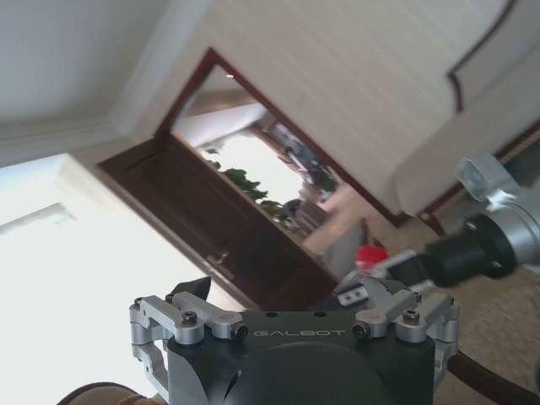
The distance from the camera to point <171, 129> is 2.9 meters.
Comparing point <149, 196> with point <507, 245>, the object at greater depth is point <149, 196>.
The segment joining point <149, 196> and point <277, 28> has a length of 1.5 meters.
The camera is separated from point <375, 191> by 2.7 meters.
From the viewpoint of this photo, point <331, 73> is 2.4 meters away.
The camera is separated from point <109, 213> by 2.4 meters.
